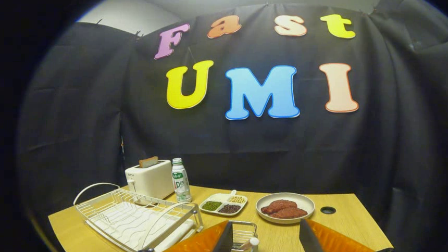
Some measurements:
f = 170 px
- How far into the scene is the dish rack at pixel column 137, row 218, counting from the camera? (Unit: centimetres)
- 44.5 centimetres
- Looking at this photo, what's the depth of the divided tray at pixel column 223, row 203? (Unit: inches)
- 21.9 inches
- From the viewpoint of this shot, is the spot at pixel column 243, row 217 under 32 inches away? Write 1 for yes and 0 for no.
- 1
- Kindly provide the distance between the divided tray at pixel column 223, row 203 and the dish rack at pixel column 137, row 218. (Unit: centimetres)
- 32.8 centimetres
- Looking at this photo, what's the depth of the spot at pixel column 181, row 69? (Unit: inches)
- 37.3 inches
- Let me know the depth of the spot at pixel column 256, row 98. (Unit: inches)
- 30.9 inches
